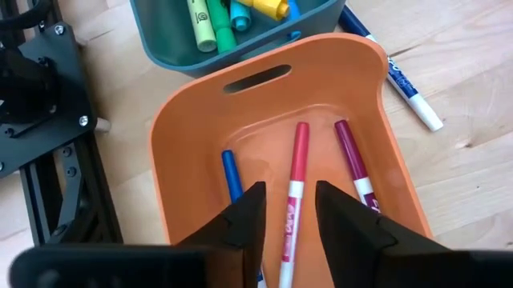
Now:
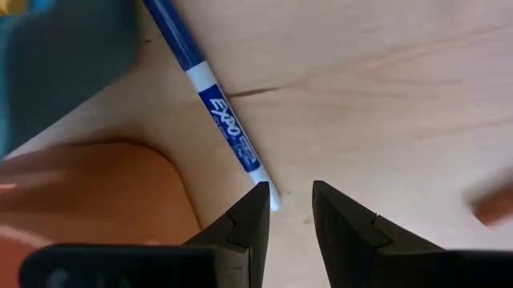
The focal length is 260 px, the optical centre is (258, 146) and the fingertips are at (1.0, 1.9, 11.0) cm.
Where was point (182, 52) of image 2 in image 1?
[359, 32]
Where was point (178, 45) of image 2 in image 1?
[358, 27]
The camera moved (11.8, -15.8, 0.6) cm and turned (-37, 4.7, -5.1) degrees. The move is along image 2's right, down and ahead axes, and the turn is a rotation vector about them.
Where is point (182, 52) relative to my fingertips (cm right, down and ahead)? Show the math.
Match in image 1: (359, 32)
Lens distortion: small
With the camera's turn undone = (359, 32) rotated by (37, -4.7, 5.1) degrees = (432, -275)
Shift in y = -275 − 52 = -327 px
Pixels from centre = -275 − 146 = -421 px
Depth = (focal length × move down − pixels from centre × move ahead) ÷ shift = (260 × (-15.8) − (-421) × 0.6) ÷ (-327) = (-4108 − (-252.6)) ÷ (-327) = -3855.4 ÷ (-327) = 11.8 cm
Right of the camera = (x − centre x) × depth ÷ focal length = (182 − 258) × 11.8 ÷ 260 = -3.4 cm
Down from the camera = (y − centre y) × depth ÷ focal length = (52 − 146) × 11.8 ÷ 260 = -4.3 cm
Offset = (right, down, depth) − fingertips = (-3.4, -4.3, 11.8) − (1.0, 1.9, 11.0) = (-4.4, -6.2, 0.8) cm
Between the fingers? no
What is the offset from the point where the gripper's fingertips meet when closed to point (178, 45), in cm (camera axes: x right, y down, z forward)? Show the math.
Match in image 1: (358, 27)
Lens distortion: small
With the camera's turn undone = (358, 27) rotated by (37, -4.7, 5.1) degrees = (435, -291)
Shift in y = -291 − 45 = -336 px
Pixels from centre = -291 − 146 = -437 px
Depth = (focal length × move down − pixels from centre × move ahead) ÷ shift = (260 × (-15.8) − (-437) × 0.6) ÷ (-336) = (-4108 − (-262.2)) ÷ (-336) = -3845.8 ÷ (-336) = 11.4 cm
Right of the camera = (x − centre x) × depth ÷ focal length = (178 − 258) × 11.4 ÷ 260 = -3.5 cm
Down from the camera = (y − centre y) × depth ÷ focal length = (45 − 146) × 11.4 ÷ 260 = -4.4 cm
Offset = (right, down, depth) − fingertips = (-3.5, -4.4, 11.4) − (1.0, 1.9, 11.0) = (-4.5, -6.3, 0.4) cm
Between the fingers? no
